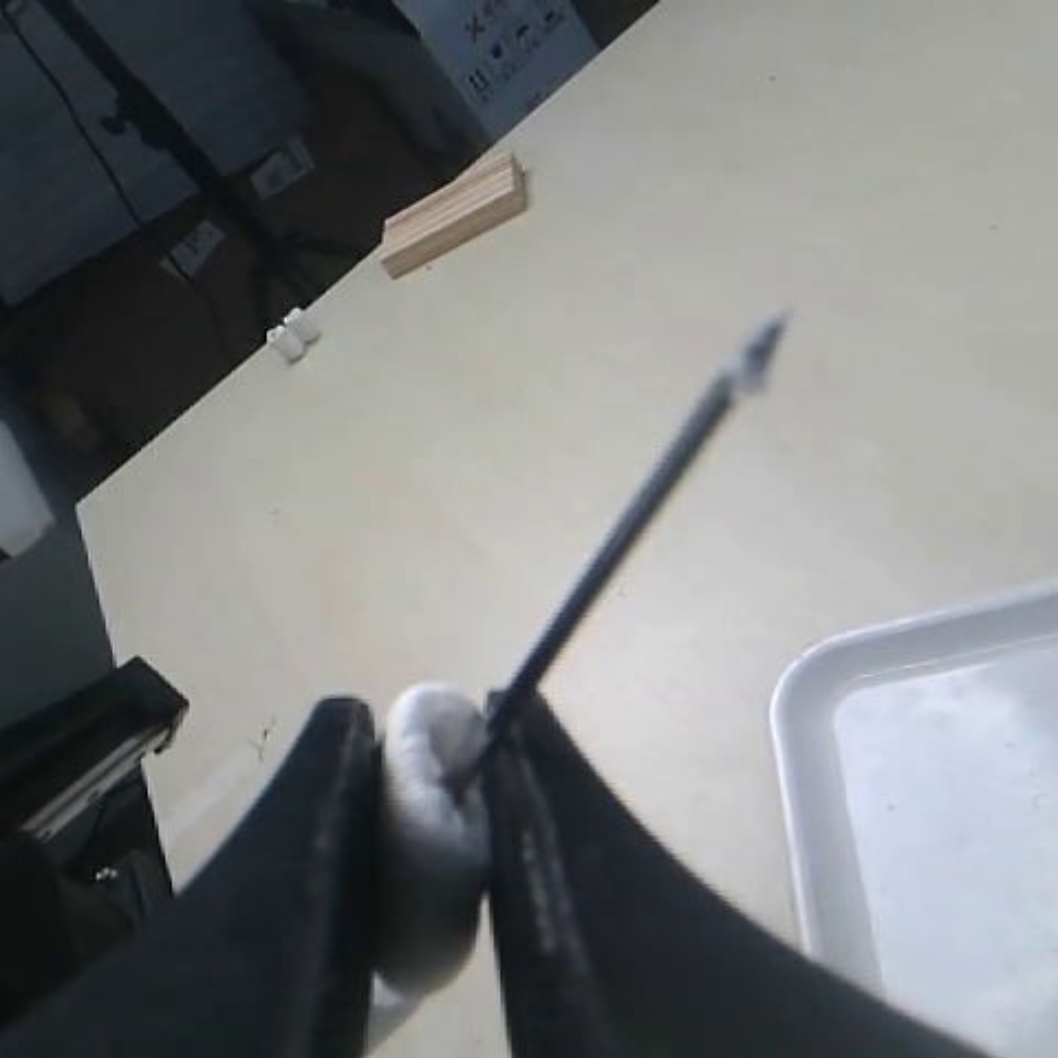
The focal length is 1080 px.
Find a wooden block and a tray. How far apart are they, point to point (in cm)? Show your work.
Wooden block: at (483, 197), depth ≈ 75.6 cm
Tray: at (955, 743), depth ≈ 34.5 cm
Difference across the image ≈ 30.7 cm
Depth difference = 75.6 - 34.5 = 41.1 cm
Total distance = √(difference across the image² + depth difference²) = √(30.7² + 41.1²) = 51.3 cm
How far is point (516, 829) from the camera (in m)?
0.092
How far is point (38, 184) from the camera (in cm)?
170.1
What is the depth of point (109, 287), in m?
1.789
